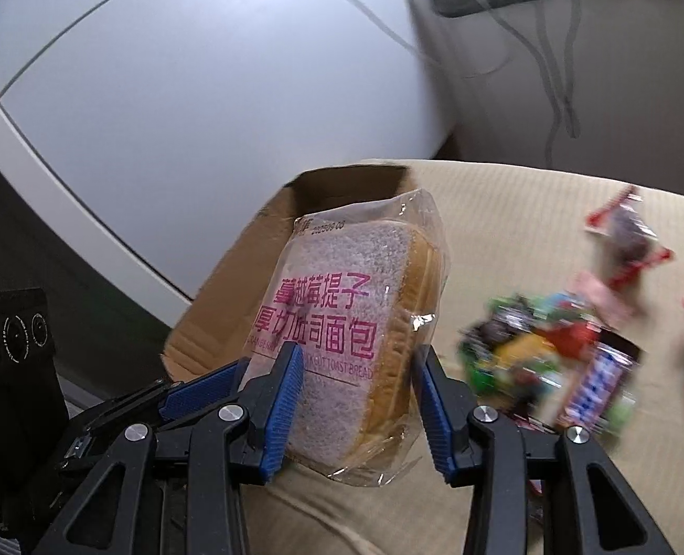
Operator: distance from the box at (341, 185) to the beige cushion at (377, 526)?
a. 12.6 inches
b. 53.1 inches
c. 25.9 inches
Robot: a
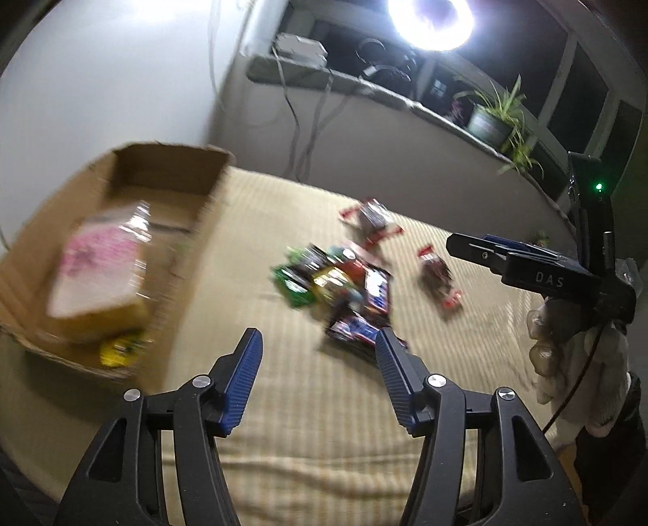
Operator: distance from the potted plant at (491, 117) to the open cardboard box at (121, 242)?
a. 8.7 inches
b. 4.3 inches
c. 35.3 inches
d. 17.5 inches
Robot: c
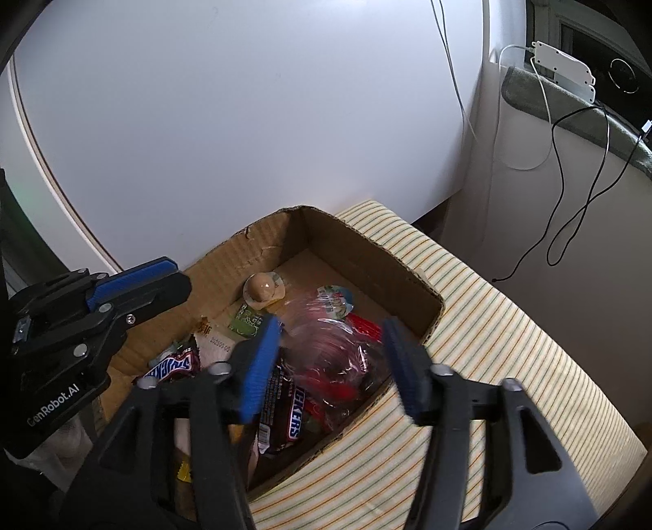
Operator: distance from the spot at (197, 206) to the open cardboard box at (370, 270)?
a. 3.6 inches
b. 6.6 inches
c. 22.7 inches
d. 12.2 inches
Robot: b
